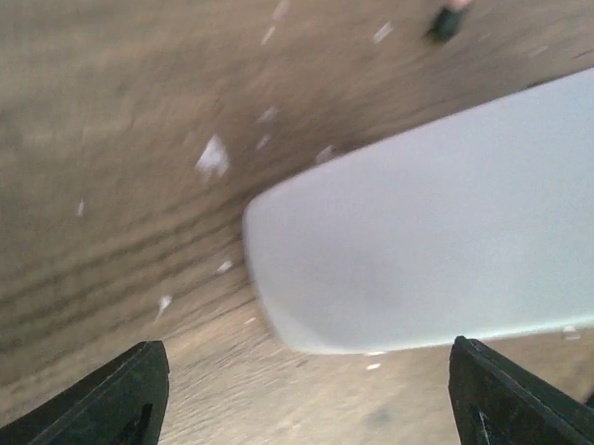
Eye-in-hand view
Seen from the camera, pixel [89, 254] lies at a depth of 17 centimeters.
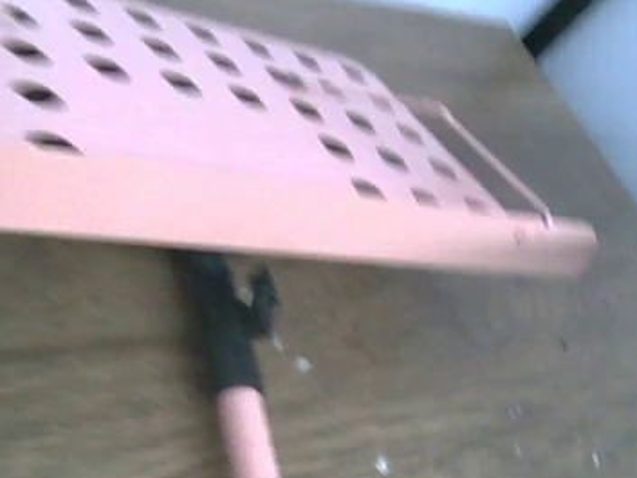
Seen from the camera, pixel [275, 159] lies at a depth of 38 centimeters.
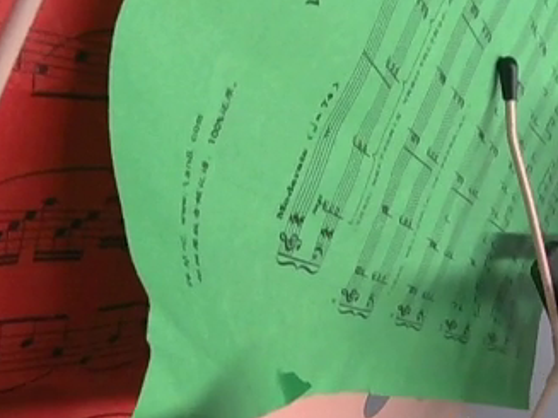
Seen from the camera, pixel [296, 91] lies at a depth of 13 centimeters.
